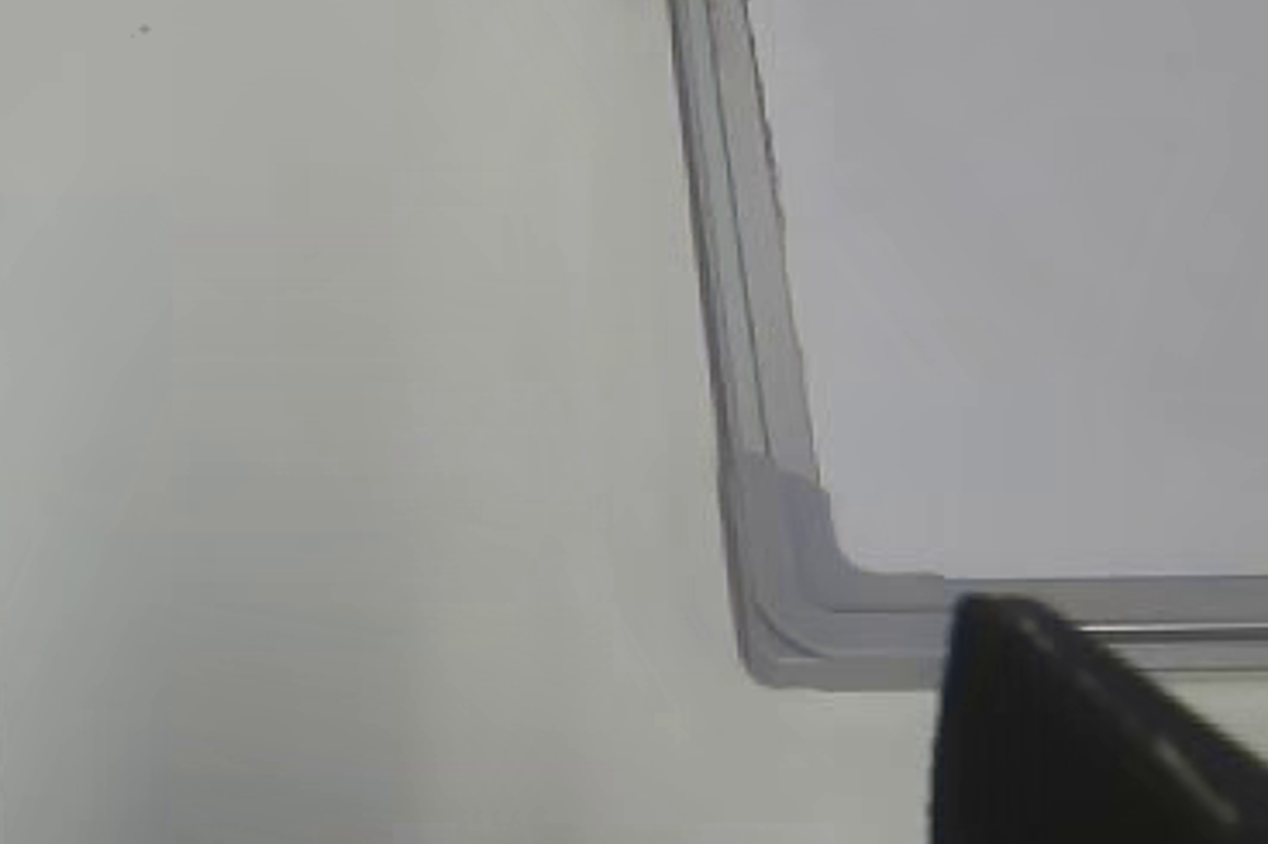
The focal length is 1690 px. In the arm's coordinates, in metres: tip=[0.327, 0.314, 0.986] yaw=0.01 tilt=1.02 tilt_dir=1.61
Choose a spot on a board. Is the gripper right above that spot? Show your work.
Board: pixel (1083, 191)
Going straight down, the gripper lands: below the picture
Offset right in the picture ≈ 0.157 m
Offset up in the picture ≈ 0.229 m
Picture right, in the arm's axes = (cos(yaw), sin(yaw)) = (cos(0.01), sin(0.01)) = (1.000, 0.010)
Picture up, in the arm's axes = (-sin(yaw), cos(yaw)) = (-0.010, 1.000)
Move = offset right · picture right + offset up · picture up = 0.157 · (1.000, 0.010) + 0.229 · (-0.010, 1.000) = (0.155, 0.231) m
Target = tip + move = (0.327, 0.314) + (0.155, 0.231) = (0.482, 0.545) m
Length of the move = √(0.155² + 0.231²) = 0.278 m
Lined up (within 0.02 m)? 0.278 ≥ 0.02, so no
